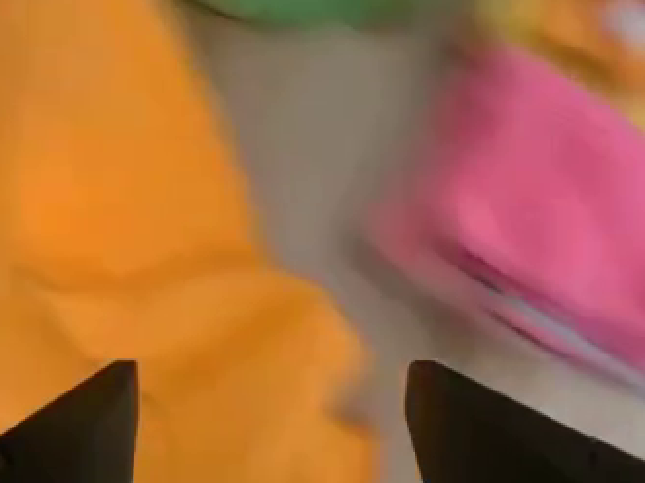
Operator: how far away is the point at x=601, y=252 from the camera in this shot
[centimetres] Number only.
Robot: 29
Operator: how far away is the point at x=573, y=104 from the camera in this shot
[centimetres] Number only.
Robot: 28
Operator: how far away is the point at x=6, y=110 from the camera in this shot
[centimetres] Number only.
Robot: 27
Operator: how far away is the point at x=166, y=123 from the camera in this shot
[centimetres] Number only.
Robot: 29
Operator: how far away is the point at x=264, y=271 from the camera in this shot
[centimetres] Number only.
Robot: 29
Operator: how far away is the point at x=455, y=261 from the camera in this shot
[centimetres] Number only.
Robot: 27
